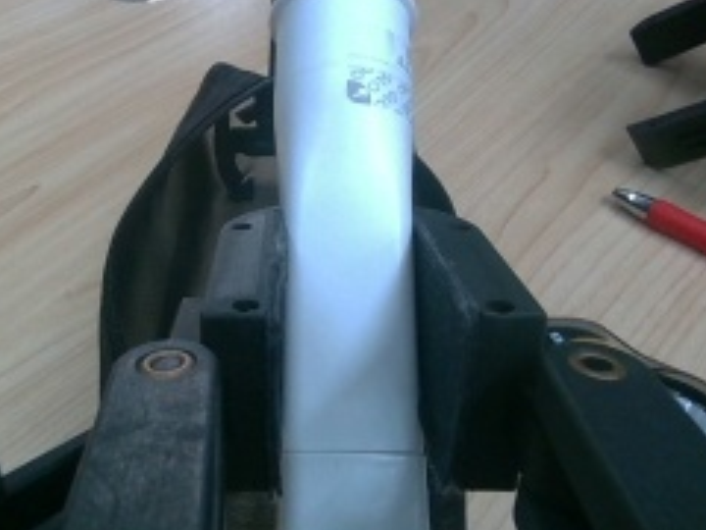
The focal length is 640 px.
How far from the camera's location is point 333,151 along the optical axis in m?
0.103

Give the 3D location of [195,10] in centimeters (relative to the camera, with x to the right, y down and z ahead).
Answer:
(-9.1, -14.6, 35.5)

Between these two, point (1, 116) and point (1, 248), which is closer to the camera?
point (1, 248)

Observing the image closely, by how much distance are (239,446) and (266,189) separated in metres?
0.202

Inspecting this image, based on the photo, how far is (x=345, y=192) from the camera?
0.330ft

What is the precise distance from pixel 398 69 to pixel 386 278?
0.142 feet

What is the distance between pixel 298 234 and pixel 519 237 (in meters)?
0.187

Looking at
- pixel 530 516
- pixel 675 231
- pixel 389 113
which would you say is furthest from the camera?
pixel 675 231

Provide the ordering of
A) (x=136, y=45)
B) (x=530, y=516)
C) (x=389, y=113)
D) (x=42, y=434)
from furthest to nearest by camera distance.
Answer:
1. (x=136, y=45)
2. (x=42, y=434)
3. (x=389, y=113)
4. (x=530, y=516)

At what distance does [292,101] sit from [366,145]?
1.7cm

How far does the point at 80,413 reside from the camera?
204mm

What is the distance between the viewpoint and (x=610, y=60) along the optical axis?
35.4 centimetres

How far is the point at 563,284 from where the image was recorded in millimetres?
257

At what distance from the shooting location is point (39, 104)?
29.6 centimetres

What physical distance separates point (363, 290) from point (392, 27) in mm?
55

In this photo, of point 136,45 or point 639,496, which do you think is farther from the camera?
point 136,45

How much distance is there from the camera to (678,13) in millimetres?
330

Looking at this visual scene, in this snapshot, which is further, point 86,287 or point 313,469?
point 86,287

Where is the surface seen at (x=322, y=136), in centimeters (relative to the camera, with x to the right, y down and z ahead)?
(-0.5, -2.1, 10.5)

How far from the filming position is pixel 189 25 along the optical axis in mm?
345

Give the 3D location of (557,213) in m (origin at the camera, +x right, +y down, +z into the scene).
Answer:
(0.085, -0.022, 0.280)

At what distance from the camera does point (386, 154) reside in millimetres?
105
